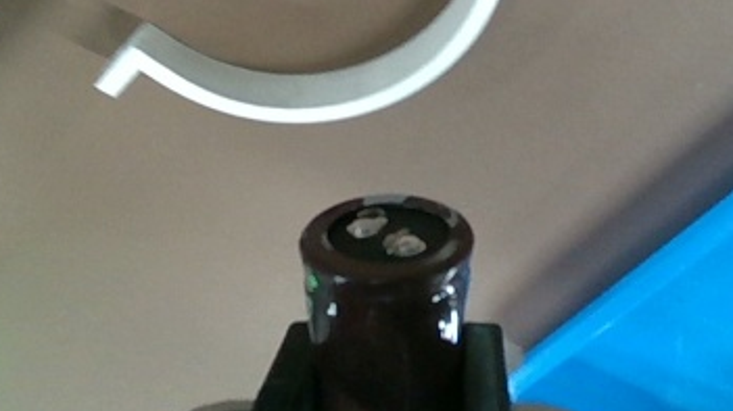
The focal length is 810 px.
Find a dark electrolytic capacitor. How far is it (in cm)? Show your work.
Pixel: (387, 259)
Endpoints: (320, 378), (460, 378)
Span in the image = 460 - 320 = 140 px
Actual span ~ 2.4 cm
Depth = focal length * actual span / span in the image = 810 * 2.4 / 140 = 13.9 cm
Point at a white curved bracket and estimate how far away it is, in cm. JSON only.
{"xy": [333, 94], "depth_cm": 32.2}
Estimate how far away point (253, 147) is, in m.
0.360
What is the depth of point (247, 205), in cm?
38.0
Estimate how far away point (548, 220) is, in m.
0.392
